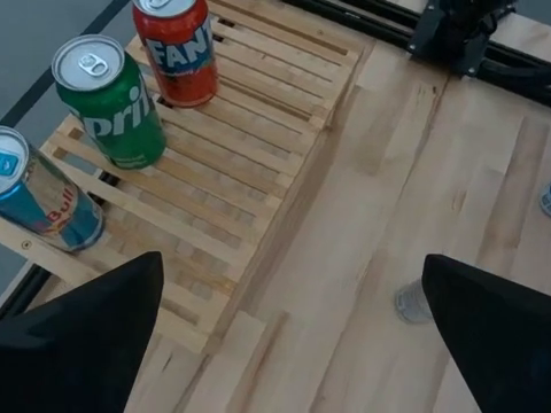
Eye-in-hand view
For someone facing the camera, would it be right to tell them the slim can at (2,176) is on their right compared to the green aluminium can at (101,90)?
Yes
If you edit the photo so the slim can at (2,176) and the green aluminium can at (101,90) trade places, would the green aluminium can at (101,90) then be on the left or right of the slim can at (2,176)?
Left
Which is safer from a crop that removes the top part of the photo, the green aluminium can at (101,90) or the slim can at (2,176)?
The slim can
